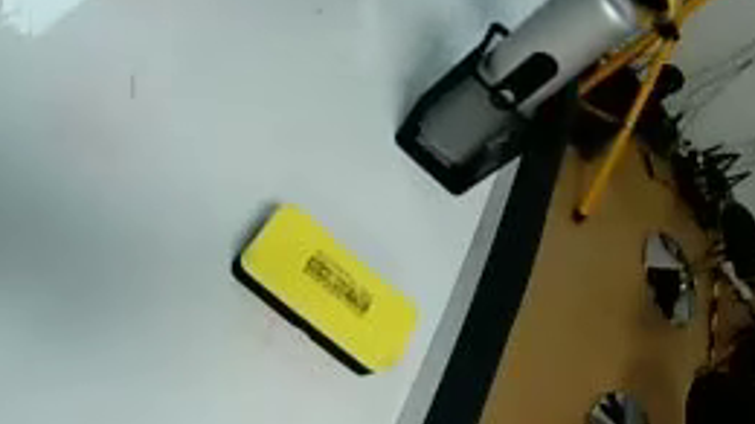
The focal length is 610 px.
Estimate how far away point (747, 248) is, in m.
1.712
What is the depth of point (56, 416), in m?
0.266
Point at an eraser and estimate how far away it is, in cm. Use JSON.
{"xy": [326, 288], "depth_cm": 34.8}
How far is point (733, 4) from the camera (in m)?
2.046
